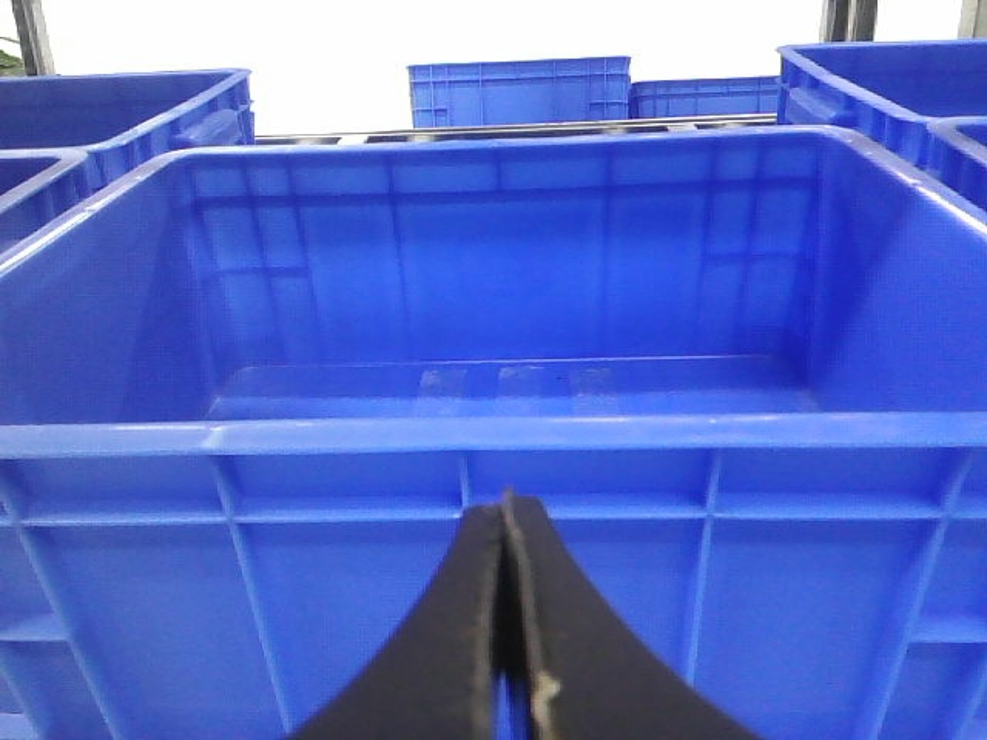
Describe the move, relative to the hand, that would put the fingertips at the blue supply bin @ (42, 184). Reply in plain English.
Answer:
The displacement from the fingertips to the blue supply bin @ (42, 184) in the end-effector frame is 263 millimeters to the left, 7 millimeters up and 348 millimeters forward.
